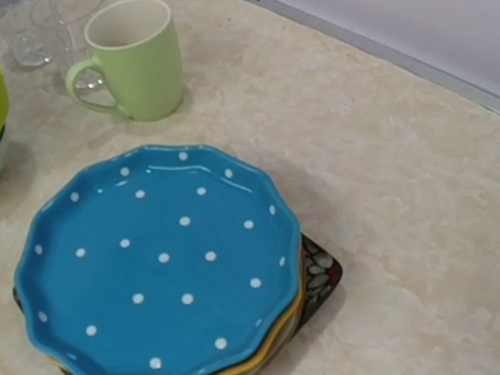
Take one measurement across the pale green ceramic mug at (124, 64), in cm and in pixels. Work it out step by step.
Real span ≈ 11.1 cm
Endpoints: (124, 0), (124, 114)
Span in the image = 114 - 0 = 114 px
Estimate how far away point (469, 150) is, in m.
0.512
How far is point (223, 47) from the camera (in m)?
0.633
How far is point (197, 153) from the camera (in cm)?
44.0
